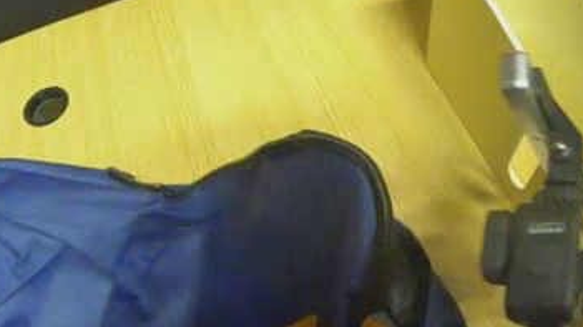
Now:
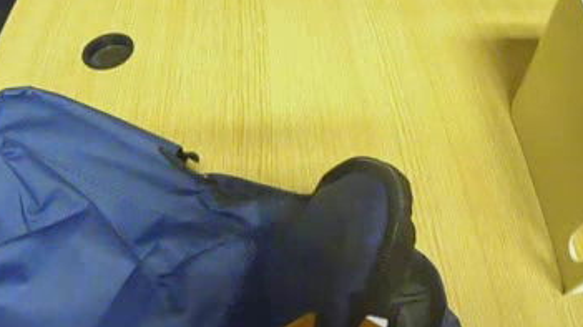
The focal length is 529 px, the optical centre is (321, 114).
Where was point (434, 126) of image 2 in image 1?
[359, 96]
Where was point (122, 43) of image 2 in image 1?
[56, 95]
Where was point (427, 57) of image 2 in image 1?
[338, 33]
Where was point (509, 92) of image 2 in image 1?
[419, 45]
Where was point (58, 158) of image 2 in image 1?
[27, 212]
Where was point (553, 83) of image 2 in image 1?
[454, 30]
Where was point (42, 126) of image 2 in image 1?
[5, 189]
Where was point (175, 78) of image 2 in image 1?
[113, 114]
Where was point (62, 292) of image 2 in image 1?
out of view
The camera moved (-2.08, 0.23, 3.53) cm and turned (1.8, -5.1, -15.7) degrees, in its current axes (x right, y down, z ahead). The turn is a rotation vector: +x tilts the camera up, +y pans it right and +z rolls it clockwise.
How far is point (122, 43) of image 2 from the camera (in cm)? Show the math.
In image 1: (56, 95)
Lens distortion: too large to triangulate
Depth ≈ 55.1 cm
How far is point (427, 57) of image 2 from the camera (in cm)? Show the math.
In image 1: (338, 33)
Lens distortion: too large to triangulate
Depth ≈ 54.8 cm
